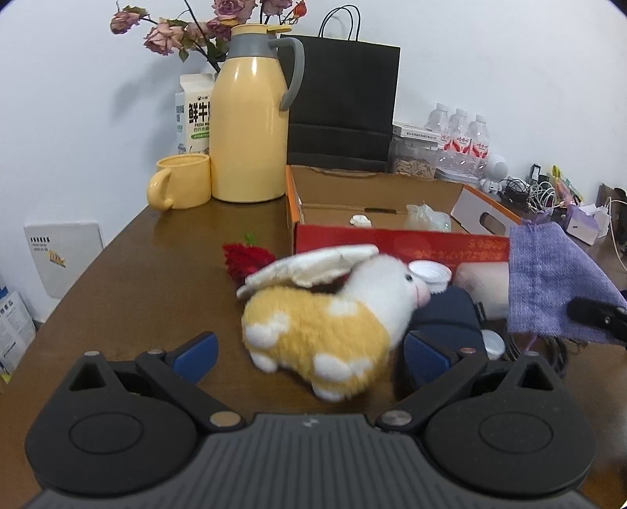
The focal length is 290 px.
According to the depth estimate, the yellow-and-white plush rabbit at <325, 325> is 165 mm from the camera.
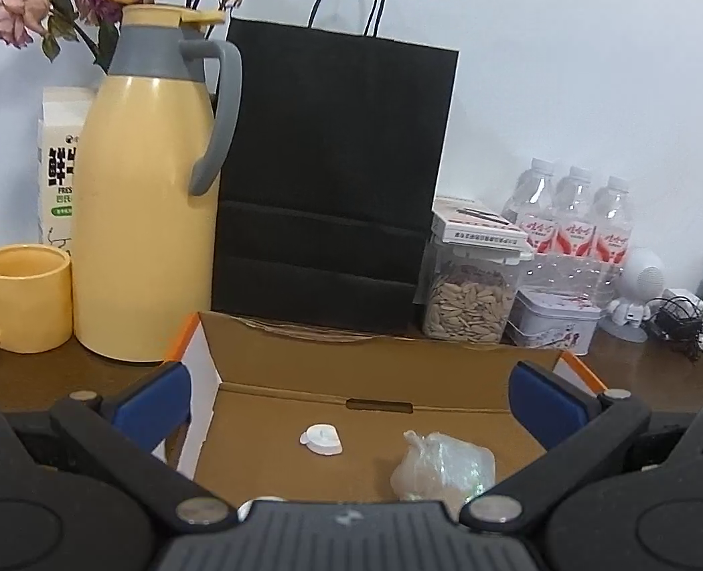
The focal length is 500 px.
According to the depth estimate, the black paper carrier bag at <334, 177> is 522 mm from the camera.
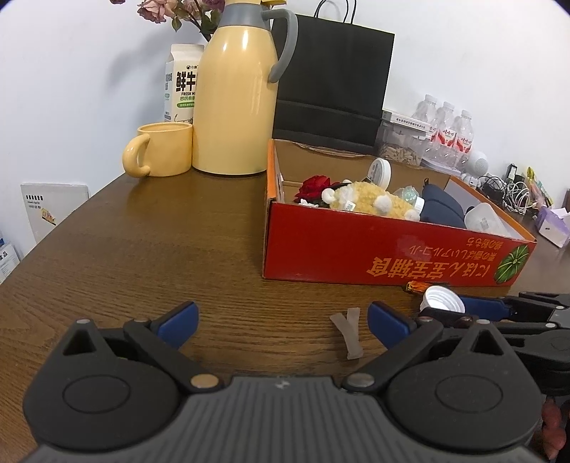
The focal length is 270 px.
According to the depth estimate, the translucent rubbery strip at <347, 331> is 174 mm from the camera.
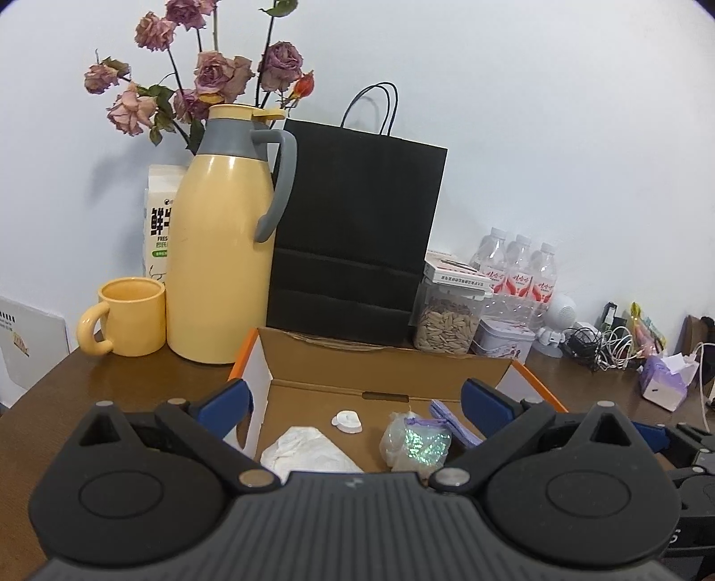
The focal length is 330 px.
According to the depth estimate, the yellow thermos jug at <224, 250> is 343 mm from the camera.
